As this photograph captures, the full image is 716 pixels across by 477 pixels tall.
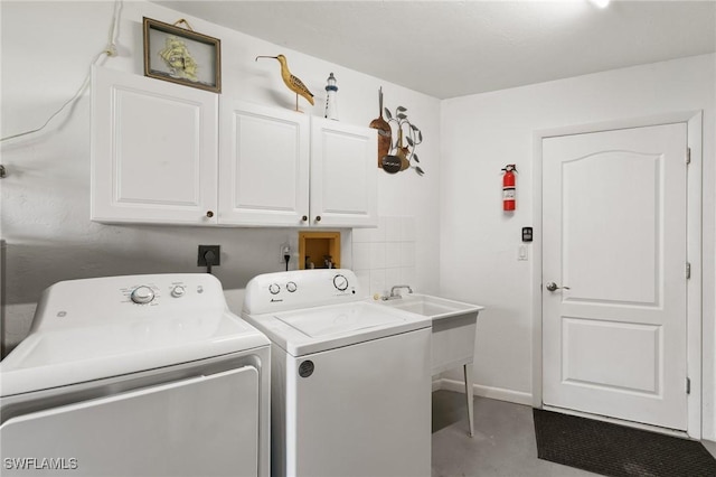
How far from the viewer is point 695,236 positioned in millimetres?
2305

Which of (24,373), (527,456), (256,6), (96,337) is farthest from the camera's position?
(527,456)

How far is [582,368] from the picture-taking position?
263 cm

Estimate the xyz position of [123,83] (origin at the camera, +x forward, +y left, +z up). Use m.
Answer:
(1.39, 0.90, 0.60)

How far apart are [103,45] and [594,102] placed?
118 inches

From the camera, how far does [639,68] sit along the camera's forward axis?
7.99 feet

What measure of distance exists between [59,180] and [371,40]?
5.74ft

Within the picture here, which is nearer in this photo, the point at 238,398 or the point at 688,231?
the point at 238,398

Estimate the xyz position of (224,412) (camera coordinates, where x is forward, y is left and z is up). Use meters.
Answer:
(1.15, 0.43, -0.56)

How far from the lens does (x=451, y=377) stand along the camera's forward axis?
3.04m

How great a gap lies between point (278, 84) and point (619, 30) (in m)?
1.95

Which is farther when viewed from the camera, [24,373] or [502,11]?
[502,11]

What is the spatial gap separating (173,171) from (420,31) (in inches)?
59.9

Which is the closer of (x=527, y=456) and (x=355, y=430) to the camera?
(x=355, y=430)

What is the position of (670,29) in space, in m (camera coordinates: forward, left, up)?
(1.99, -1.72, 1.15)

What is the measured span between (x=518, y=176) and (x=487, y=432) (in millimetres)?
1869

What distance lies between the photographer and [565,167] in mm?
2682

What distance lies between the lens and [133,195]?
1.42 metres

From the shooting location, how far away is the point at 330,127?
1.98 metres

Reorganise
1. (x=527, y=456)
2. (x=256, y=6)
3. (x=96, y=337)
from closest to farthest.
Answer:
(x=96, y=337)
(x=256, y=6)
(x=527, y=456)

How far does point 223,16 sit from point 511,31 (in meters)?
1.57

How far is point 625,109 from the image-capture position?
2.48 metres

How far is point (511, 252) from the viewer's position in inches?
112
